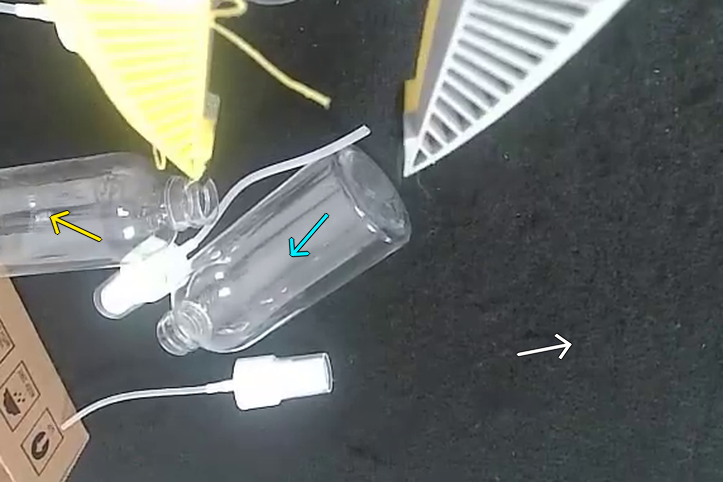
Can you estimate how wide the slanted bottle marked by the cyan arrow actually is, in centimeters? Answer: around 4.0 cm
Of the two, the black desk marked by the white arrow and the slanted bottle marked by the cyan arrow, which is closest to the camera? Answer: the slanted bottle
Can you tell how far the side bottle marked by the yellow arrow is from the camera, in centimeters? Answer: around 19.8 cm
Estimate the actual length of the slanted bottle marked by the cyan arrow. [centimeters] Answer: around 11.1 cm
